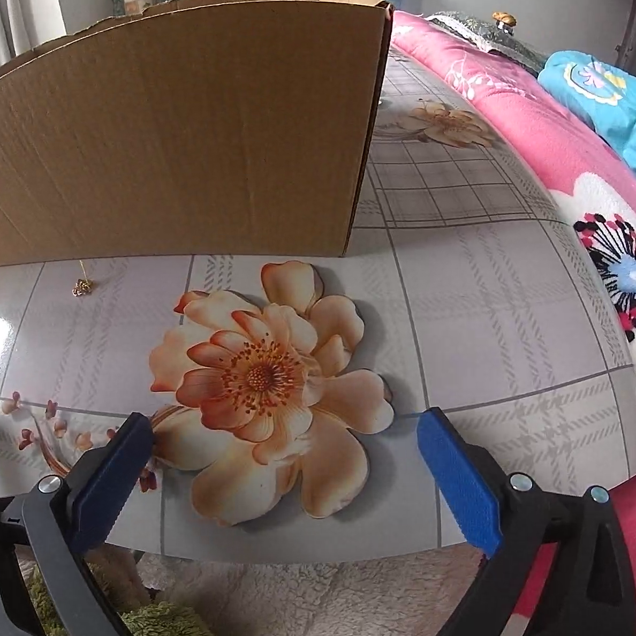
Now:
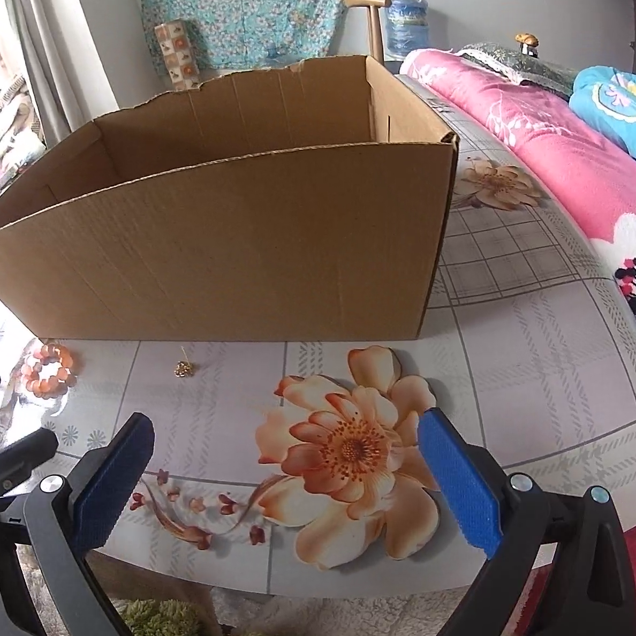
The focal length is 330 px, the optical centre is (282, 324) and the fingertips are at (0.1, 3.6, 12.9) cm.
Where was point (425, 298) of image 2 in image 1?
[352, 203]
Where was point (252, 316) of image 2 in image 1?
[152, 219]
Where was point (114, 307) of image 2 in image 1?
[15, 220]
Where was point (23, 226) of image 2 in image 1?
out of view
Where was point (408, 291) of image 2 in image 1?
[332, 193]
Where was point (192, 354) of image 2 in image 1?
[93, 271]
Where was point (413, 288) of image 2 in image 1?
[338, 190]
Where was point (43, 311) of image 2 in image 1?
out of view
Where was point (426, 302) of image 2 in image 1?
[354, 209]
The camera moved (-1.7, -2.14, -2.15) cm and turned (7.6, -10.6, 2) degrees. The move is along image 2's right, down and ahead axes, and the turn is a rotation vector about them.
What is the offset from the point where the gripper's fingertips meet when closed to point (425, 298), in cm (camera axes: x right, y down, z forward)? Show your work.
Match in image 1: (352, 203)
Lens distortion: too large to triangulate
Depth by eye ≈ 14.2 cm
Right of the camera ≈ 6.6 cm
Down from the camera ≈ -1.2 cm
Offset = (right, down, depth) - fingertips = (6.6, -1.2, 14.2) - (0.1, 3.6, 12.9) = (6.5, -4.8, 1.3) cm
Would the fingertips close on that exact spot? no
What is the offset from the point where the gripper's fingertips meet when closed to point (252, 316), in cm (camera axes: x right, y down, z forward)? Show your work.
Match in image 1: (152, 219)
Lens distortion: too large to triangulate
Depth by eye ≈ 16.7 cm
Right of the camera = (x - centre x) * depth / focal length = (252 - 282) * 16.7 / 330 = -1.5 cm
Down from the camera = (y - centre y) * depth / focal length = (316 - 324) * 16.7 / 330 = -0.4 cm
Offset = (right, down, depth) - fingertips = (-1.5, -0.4, 16.7) - (0.1, 3.6, 12.9) = (-1.6, -4.0, 3.8) cm
Would the fingertips close on that exact spot? no
